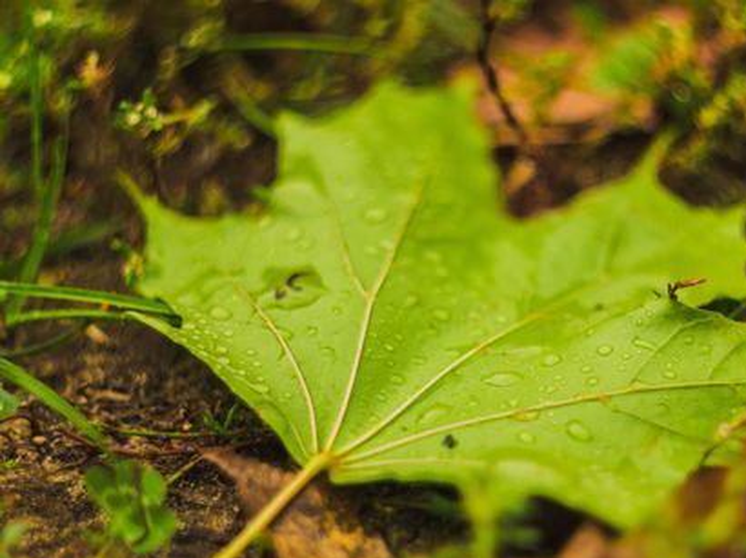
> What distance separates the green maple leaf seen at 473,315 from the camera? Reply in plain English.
239 millimeters.
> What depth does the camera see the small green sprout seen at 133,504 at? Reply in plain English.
Roughly 214 millimeters from the viewpoint.
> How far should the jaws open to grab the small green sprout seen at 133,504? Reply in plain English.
I'd put it at 14 millimeters.
